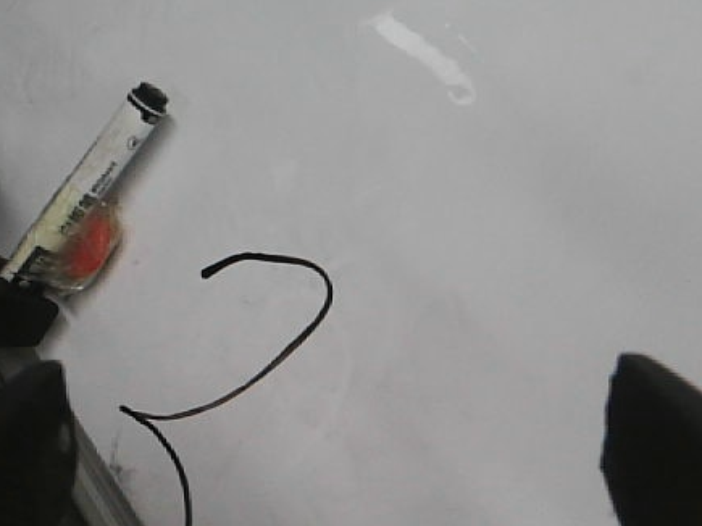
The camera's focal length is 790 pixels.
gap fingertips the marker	240 mm.
